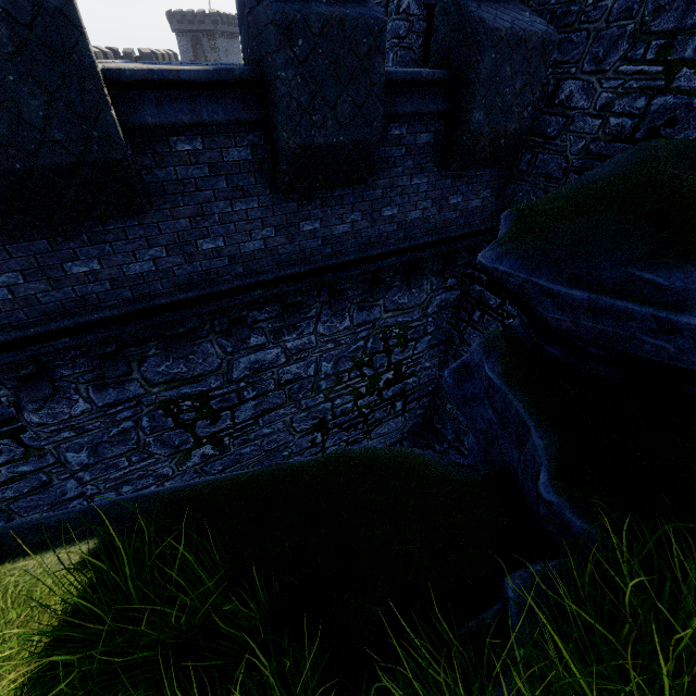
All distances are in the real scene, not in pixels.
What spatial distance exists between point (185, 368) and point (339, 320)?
319 centimetres

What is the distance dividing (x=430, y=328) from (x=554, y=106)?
5189 mm

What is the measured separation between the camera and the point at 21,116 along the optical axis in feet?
9.61

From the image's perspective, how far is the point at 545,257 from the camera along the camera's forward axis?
360cm

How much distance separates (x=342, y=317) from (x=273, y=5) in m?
4.96

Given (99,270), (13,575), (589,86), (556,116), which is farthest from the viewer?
(556,116)

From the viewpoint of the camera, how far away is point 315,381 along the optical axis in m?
8.30

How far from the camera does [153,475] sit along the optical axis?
7430mm

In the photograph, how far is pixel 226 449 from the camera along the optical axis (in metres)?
8.11

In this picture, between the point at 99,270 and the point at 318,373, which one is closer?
the point at 99,270

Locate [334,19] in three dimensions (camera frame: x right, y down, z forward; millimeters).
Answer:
(-142, -3427, 3625)

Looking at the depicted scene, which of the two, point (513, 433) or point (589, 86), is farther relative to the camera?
point (589, 86)

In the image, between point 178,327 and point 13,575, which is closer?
point 13,575

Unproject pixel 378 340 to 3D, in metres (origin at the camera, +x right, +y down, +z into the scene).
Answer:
(0.77, -0.18, 8.62)

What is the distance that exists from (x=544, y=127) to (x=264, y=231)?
5.28 m

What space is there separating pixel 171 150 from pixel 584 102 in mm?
6194

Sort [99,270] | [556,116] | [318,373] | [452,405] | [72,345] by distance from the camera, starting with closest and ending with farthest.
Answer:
[99,270]
[72,345]
[556,116]
[318,373]
[452,405]

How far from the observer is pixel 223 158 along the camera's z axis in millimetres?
4293

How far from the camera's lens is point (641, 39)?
4.74m

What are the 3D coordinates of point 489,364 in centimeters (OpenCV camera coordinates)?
(161, 19, 394)

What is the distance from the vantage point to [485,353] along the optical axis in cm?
419

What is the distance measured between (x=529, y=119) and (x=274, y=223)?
4493mm

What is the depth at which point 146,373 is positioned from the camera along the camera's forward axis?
598 centimetres
